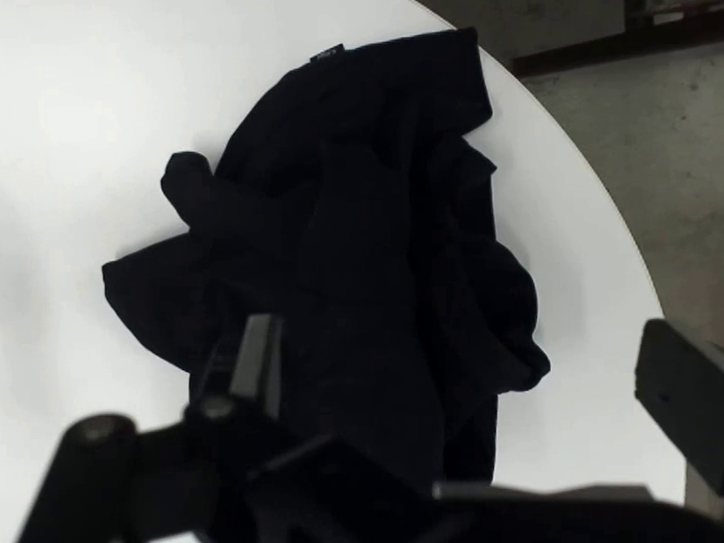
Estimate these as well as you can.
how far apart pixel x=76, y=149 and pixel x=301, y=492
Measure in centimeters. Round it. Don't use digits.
Thirty-nine centimetres

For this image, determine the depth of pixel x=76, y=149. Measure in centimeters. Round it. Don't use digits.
Forty-two centimetres

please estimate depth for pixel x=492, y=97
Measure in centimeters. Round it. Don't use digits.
Forty-two centimetres

